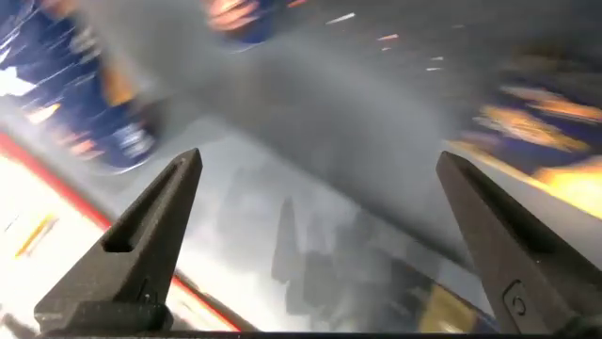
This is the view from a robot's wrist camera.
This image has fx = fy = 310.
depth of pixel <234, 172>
About 30 cm.
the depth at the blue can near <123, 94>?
About 23 cm.
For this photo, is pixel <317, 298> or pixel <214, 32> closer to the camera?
Pixel <317, 298>.
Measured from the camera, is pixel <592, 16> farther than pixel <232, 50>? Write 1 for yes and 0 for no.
0
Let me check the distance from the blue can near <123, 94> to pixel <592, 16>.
About 37 cm.
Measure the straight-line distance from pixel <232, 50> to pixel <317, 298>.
About 29 cm.
